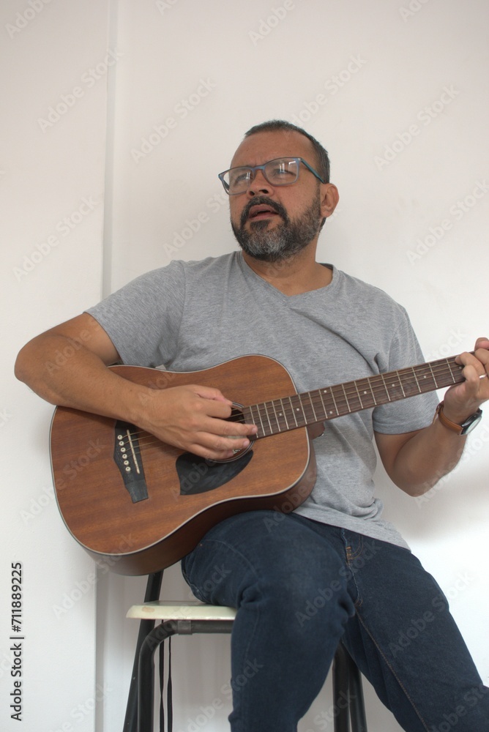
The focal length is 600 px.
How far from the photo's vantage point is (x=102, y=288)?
1.75 m

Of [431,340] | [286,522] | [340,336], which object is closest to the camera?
[286,522]

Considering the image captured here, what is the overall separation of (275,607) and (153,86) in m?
1.71

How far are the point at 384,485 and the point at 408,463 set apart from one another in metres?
0.35

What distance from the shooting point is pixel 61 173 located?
5.78 feet

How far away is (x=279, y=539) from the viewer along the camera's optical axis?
1.03 m

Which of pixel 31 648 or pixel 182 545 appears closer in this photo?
pixel 182 545

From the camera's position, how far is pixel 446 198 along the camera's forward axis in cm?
195

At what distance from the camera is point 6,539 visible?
1560 mm

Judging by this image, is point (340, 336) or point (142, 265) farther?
point (142, 265)

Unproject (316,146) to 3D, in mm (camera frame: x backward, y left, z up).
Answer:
(-1705, -204, 621)

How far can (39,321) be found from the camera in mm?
1659

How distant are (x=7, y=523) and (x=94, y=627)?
14.0 inches

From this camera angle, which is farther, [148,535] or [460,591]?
[460,591]

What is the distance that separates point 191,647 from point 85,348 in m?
0.97

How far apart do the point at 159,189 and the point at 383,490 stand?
117cm

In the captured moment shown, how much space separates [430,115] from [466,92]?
143 mm

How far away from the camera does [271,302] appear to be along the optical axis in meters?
1.50

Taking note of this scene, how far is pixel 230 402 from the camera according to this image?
3.93ft

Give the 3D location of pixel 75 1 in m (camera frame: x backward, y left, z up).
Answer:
(-1.88, 0.53, 1.13)

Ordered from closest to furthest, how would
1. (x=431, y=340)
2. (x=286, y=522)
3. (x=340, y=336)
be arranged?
1. (x=286, y=522)
2. (x=340, y=336)
3. (x=431, y=340)

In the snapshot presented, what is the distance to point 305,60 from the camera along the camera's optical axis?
6.67ft

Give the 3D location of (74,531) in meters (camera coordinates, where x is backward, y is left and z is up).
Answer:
(-1.15, 0.32, -0.31)
